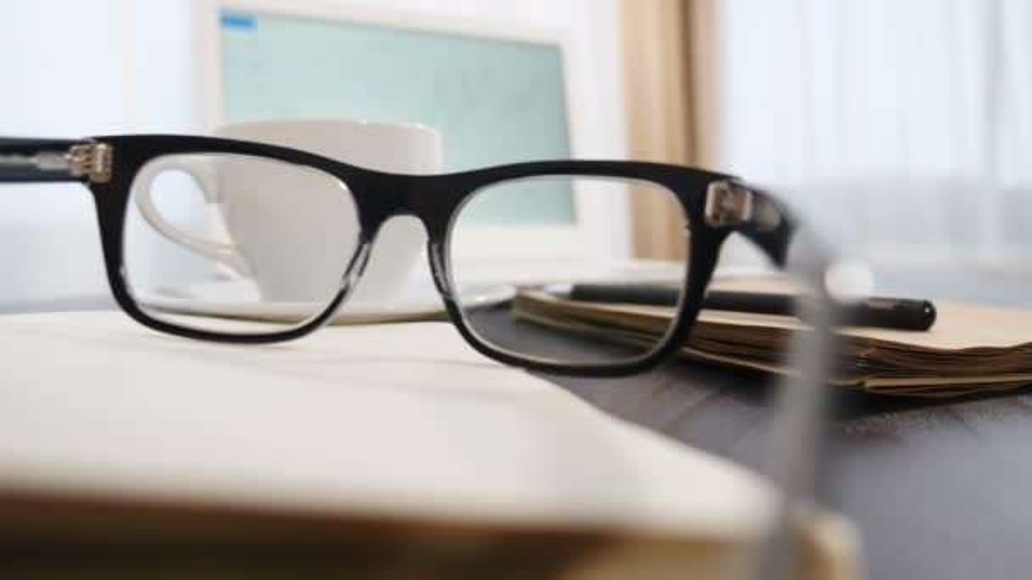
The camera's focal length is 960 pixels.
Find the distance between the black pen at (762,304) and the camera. The image puts the black pen at (762,304) at a depth of 0.324 m.
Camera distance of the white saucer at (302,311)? The estimated depth of the white saucer at (302,311) from the camera is 0.322 m.
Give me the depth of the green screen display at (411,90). The distance between the lens and the green screen display at (411,90) is 0.740 m.
